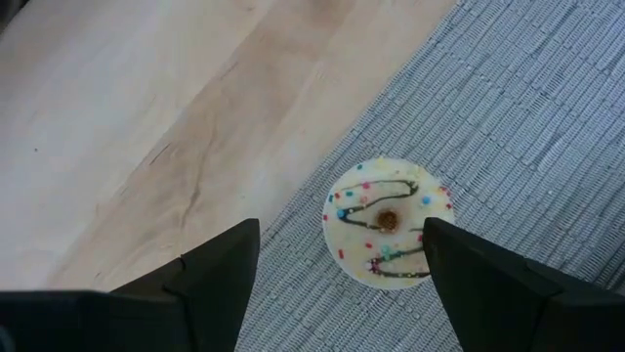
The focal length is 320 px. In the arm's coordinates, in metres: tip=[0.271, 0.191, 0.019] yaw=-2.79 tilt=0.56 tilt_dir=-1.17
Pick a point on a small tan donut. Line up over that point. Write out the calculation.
Small tan donut: at (389, 222)
Where the gripper would land: (343, 235)
Gap right in the picture ≈ 0.017 m
Gap up in the picture ≈ 0.005 m
Picture right, in the arm's axes = (cos(yaw), sin(yaw)) = (cos(-2.79), sin(-2.79)) = (-0.939, -0.344)
Picture up, in the arm's axes = (-sin(yaw), cos(yaw)) = (0.344, -0.939)
Move = gap right × picture right + gap up × picture up = 0.017 × (-0.939, -0.344) + 0.005 × (0.344, -0.939) = (-0.014, -0.011) m
New position = tip + move = (0.271, 0.191) + (-0.014, -0.011) = (0.257, 0.180) m
Distance to move = √((-0.014)² + (-0.011)²) = 0.018 m
Lined up to begin with (within 0.02 m)? 0.018 < 0.02, so yes
